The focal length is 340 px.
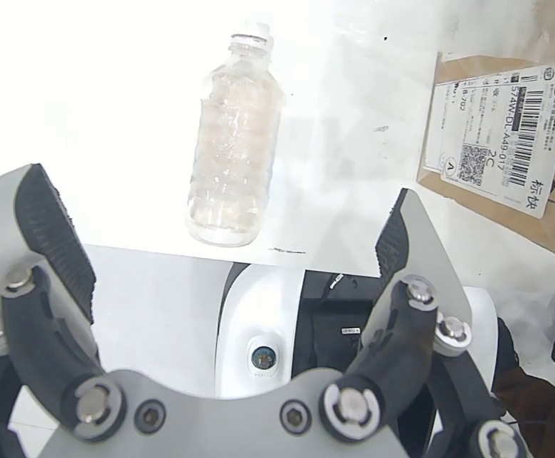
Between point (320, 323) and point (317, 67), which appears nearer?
point (317, 67)

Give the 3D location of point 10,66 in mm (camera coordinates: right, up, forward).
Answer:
(-249, 149, 265)

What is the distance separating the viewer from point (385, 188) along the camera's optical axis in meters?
0.341

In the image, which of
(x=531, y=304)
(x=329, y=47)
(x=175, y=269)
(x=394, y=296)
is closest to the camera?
(x=394, y=296)

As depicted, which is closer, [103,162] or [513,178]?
[513,178]

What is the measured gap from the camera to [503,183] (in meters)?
0.227

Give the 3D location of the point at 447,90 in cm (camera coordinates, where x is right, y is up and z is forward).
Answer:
(13.9, 11.2, 28.2)

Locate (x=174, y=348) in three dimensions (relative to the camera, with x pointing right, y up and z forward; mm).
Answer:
(-330, -383, 1119)

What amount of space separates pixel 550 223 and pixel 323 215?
181 millimetres

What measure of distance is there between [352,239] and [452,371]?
0.269 m

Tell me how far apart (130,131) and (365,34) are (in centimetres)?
23.0

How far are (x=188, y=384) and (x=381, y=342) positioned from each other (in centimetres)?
122.5

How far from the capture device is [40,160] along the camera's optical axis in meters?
0.299

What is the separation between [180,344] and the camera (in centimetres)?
111.6

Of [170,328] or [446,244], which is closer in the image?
[446,244]

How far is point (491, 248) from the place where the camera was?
1.220 ft

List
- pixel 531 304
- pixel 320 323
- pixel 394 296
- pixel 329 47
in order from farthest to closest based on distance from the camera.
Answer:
pixel 531 304 > pixel 320 323 > pixel 329 47 > pixel 394 296

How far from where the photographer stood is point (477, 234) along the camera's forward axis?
0.365 meters

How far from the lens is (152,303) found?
1.063 meters

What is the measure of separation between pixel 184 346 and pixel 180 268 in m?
0.267

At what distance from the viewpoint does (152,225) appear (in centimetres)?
33.3

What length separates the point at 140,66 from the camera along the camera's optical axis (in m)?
0.278
